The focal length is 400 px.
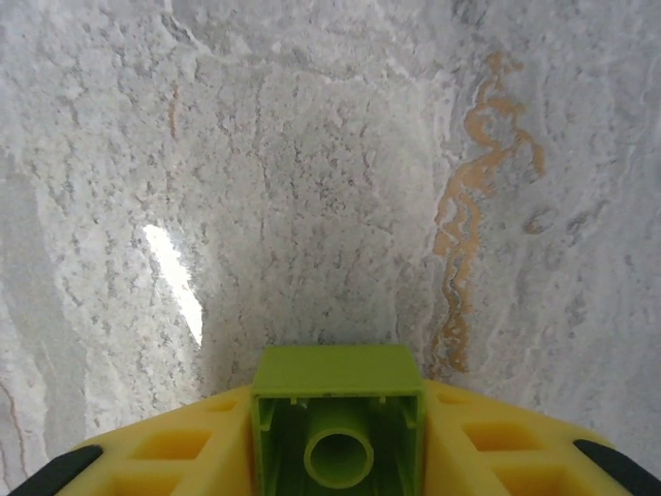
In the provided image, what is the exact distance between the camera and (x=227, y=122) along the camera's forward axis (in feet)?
0.281

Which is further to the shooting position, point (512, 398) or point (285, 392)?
point (512, 398)

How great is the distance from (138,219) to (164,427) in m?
0.045

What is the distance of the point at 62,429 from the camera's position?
100 millimetres

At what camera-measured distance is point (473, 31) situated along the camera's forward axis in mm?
82

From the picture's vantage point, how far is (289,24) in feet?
0.269

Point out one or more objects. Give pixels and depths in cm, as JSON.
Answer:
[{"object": "green brick", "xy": [337, 429], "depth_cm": 7.6}]

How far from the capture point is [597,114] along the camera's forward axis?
3.35 inches

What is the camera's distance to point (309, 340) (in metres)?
0.095

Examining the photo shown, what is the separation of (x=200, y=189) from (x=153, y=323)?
0.111ft

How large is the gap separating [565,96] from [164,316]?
101 millimetres

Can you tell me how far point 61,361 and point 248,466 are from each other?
5.6 cm

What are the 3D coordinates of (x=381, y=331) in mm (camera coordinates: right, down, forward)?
(12, 19, 95)

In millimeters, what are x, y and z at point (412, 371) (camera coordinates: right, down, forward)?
(16, 24, 80)

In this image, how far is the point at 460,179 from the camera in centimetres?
8.8

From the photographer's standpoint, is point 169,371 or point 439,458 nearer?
point 439,458

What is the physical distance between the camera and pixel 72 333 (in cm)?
9.5
